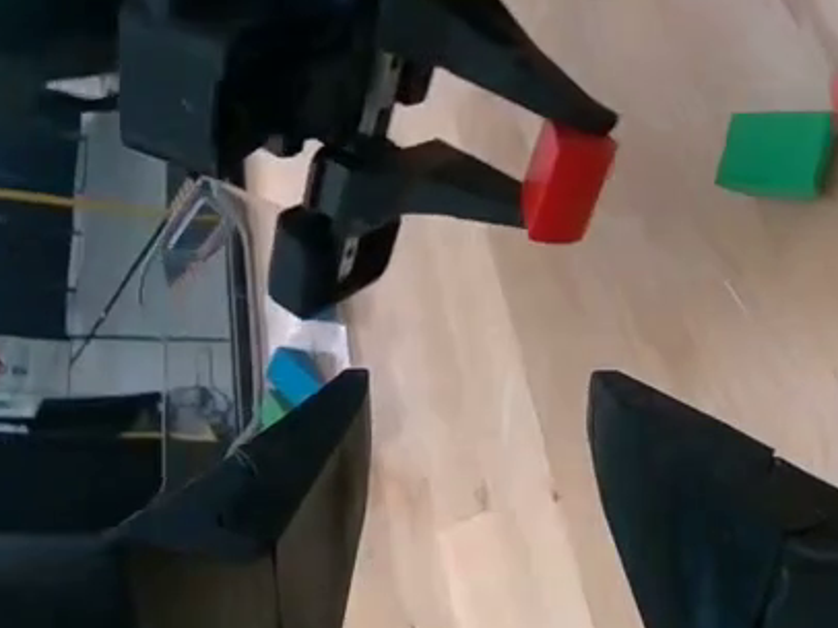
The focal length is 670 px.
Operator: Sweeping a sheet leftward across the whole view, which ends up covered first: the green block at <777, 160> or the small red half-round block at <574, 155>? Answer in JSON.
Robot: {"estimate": "the green block"}
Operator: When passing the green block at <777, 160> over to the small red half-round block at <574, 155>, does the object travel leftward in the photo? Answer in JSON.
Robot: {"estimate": "yes"}
